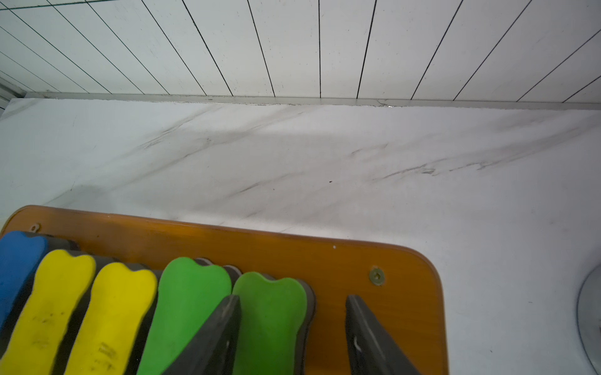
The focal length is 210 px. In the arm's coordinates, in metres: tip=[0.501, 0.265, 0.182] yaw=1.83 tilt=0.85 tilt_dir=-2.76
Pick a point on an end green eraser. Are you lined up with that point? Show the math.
End green eraser: at (273, 311)
Where the gripper would land if lowered straight down: (293, 307)
Offset right in the picture ≈ -0.008 m
Offset up in the picture ≈ -0.001 m
Picture right, in the arm's axes = (cos(yaw), sin(yaw)) = (cos(1.83), sin(1.83)) = (-0.256, 0.967)
Picture up, in the arm's axes = (-sin(yaw), cos(yaw)) = (-0.967, -0.256)
Move = offset right · picture right + offset up · picture up = -0.008 · (-0.256, 0.967) + (-0.001) · (-0.967, -0.256) = (0.003, -0.007) m
New position = tip + move = (0.501, 0.265) + (0.003, -0.007) = (0.504, 0.258) m
Length of the move = √(0.003² + (-0.007)²) = 0.008 m
Lined up (within 0.02 m)? 0.008 < 0.02, so yes
